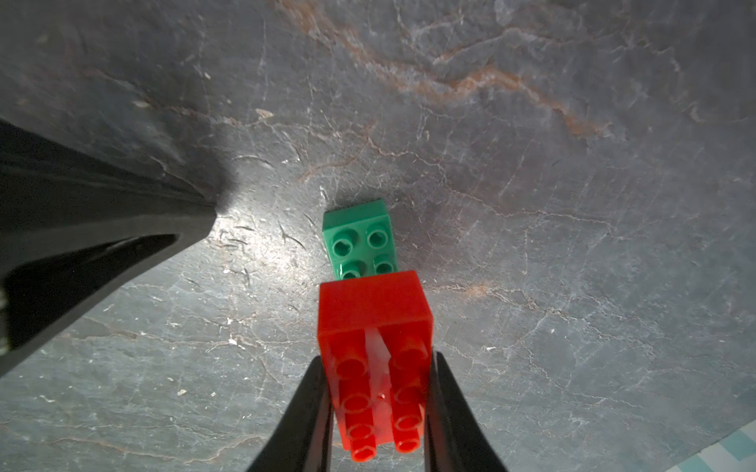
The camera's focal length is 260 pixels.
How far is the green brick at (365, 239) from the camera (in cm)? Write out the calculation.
Real size ~ 3.1 cm
Opposite edges: (326, 247), (392, 234)
Size in the image = sqrt((392 - 326)**2 + (247 - 234)**2) = 67 px
Depth = focal length * real size / size in the image = 260 * 3.1 / 67 = 12.0 cm
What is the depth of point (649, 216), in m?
0.163
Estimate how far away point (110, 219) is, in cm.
7.5
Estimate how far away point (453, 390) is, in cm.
6.7
